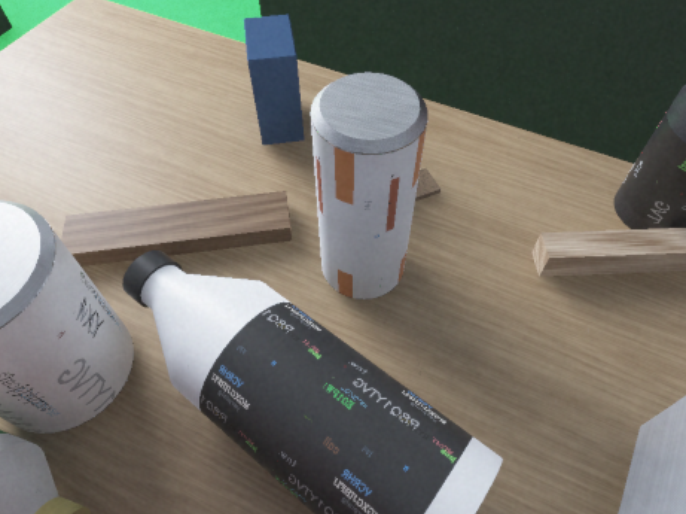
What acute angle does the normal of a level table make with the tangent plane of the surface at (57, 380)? 0°
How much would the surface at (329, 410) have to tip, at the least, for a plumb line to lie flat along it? 84°
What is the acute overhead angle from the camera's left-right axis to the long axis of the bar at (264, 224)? 8°
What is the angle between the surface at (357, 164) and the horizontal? 90°
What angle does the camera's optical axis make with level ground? 56°
